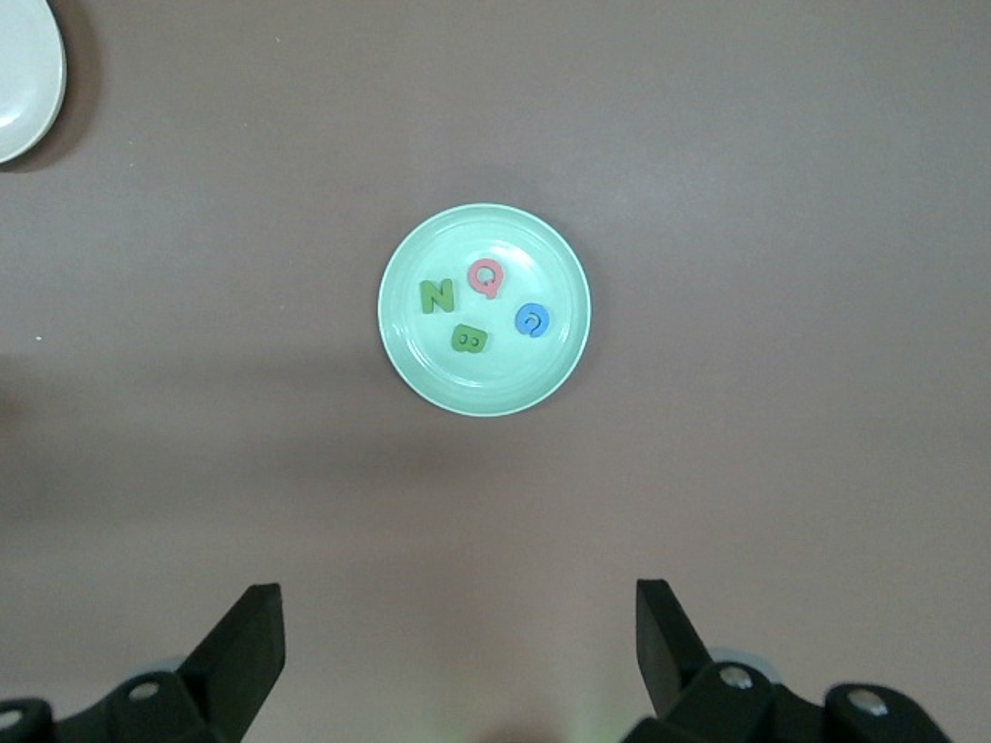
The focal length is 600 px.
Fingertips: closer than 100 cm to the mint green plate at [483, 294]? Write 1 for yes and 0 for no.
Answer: 1
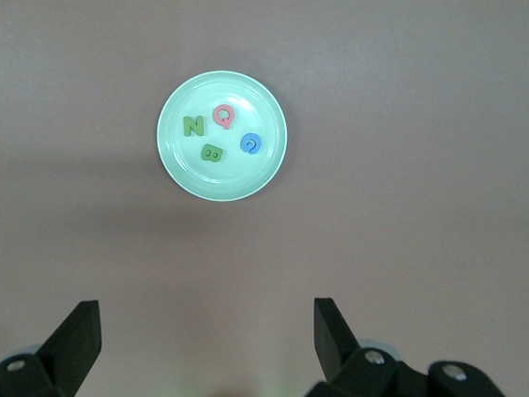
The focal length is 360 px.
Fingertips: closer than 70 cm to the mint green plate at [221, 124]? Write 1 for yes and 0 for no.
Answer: 1
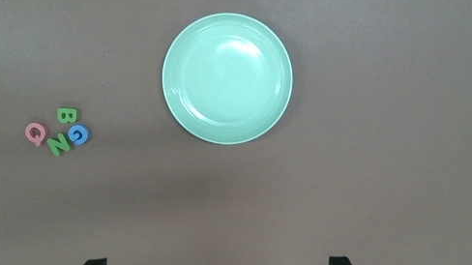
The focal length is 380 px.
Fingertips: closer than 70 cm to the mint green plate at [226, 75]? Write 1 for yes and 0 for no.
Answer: 1
